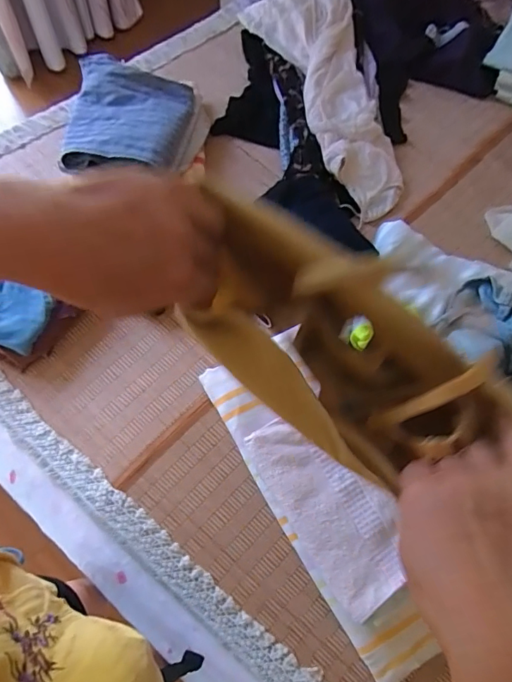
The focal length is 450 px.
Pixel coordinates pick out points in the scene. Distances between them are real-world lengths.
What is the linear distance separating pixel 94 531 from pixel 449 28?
4.636 feet

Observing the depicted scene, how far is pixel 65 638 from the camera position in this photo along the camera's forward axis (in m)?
0.325

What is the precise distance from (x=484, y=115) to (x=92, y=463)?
3.993 feet

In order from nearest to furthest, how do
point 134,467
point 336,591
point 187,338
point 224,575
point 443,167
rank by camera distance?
1. point 336,591
2. point 224,575
3. point 134,467
4. point 187,338
5. point 443,167

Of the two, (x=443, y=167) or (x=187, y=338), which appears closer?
(x=187, y=338)

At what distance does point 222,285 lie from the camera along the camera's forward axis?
13.93 inches

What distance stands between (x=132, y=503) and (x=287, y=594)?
0.291m

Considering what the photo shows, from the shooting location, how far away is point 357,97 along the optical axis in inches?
44.37

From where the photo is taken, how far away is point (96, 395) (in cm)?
80.3

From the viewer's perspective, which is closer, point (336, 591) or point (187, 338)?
point (336, 591)

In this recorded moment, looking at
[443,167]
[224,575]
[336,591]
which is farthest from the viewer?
[443,167]

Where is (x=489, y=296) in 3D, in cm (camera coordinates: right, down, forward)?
(41.4, -7.0, 81.4)

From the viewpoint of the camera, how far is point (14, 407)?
2.610 ft

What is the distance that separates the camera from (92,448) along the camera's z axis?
754 mm

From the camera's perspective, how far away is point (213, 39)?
1287 mm

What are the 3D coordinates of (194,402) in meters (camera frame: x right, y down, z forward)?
(-0.108, 0.115, 0.787)

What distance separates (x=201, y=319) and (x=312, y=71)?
3.397 feet

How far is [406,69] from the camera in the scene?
4.015 feet

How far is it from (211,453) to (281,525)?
0.169 metres

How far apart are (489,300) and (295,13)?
0.894 meters

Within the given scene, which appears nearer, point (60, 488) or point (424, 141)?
point (60, 488)

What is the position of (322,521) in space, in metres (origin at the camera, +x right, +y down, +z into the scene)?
(0.100, 0.277, 0.639)

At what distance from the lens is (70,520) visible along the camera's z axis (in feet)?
2.385
